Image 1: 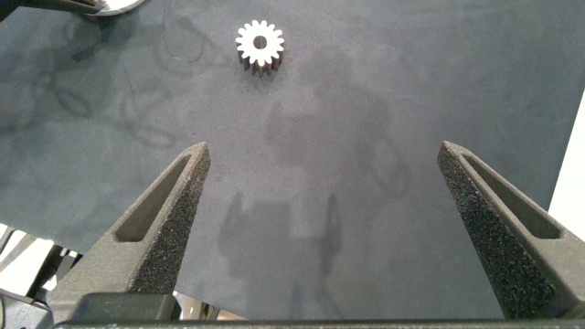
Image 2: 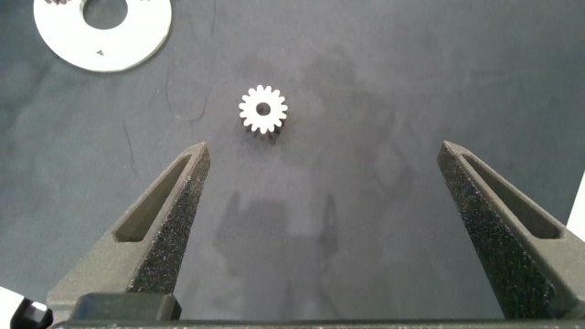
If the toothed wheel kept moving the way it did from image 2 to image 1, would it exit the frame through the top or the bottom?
the top
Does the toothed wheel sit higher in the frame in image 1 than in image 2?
yes
